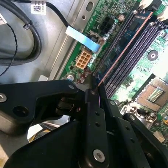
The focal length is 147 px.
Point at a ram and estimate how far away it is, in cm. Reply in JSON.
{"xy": [127, 48], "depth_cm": 15.5}
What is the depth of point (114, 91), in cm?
18.1
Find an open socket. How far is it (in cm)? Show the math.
Position in the image: (155, 94)
Endpoints: (148, 107), (163, 81)
Size in the image = √((163 − 148)² + (107 − 81)²) = 30 px
Real size ≈ 4.0 cm
Distance from the camera = focal length × real size ÷ size in the image = 147 × 4.0 ÷ 30 = 19.6 cm
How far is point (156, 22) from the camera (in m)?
0.14
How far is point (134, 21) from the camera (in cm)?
14.0
